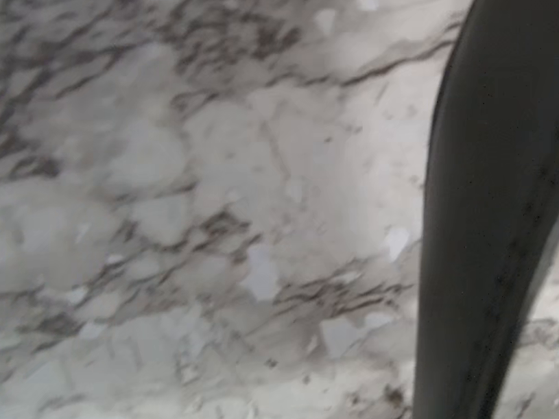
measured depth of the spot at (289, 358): 0.117 metres
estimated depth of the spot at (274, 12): 0.096 metres
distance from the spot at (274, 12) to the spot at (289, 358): 0.074 metres
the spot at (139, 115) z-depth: 0.105 metres
